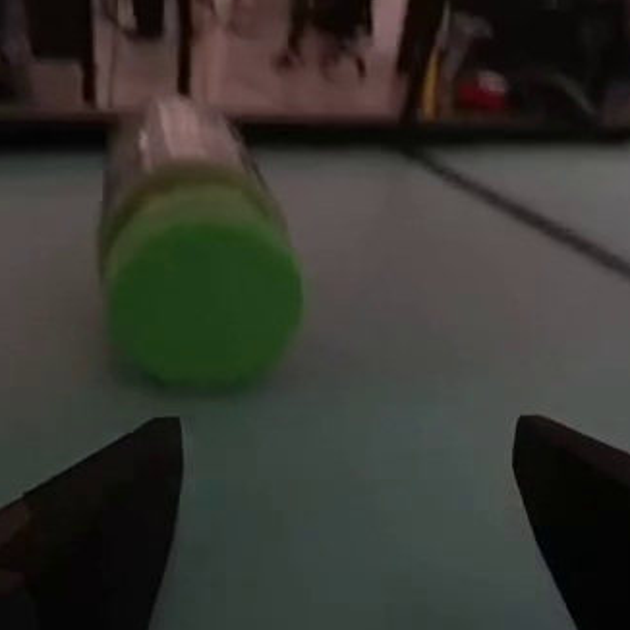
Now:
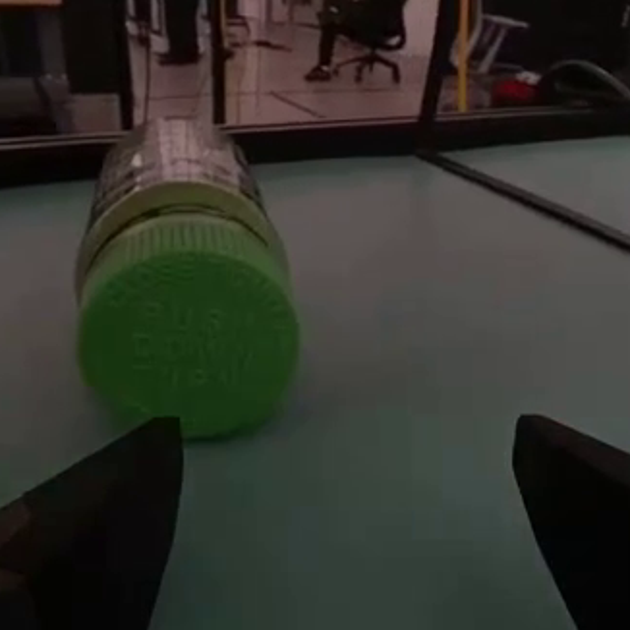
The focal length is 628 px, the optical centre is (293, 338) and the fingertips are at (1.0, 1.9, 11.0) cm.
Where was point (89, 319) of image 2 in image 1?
[118, 290]
